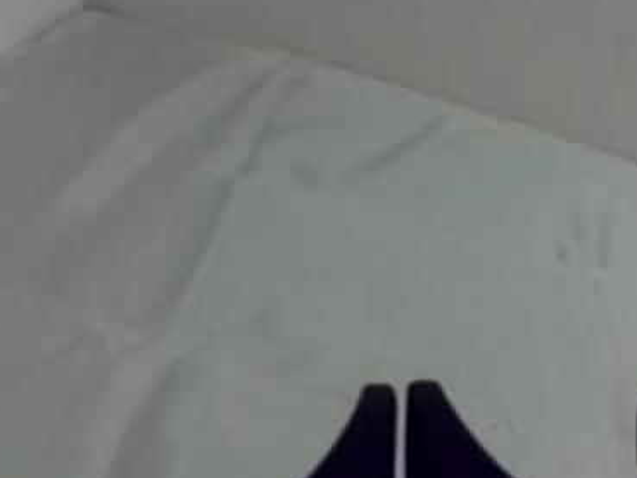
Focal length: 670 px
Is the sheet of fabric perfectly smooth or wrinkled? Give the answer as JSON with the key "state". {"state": "wrinkled"}
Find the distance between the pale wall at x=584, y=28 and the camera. 23.5 inches.
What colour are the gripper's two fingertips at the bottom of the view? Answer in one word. Black
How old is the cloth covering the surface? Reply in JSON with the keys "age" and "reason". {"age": null, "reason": "A photo can't show how old the cloth is."}
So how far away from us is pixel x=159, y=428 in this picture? 12.3 inches.
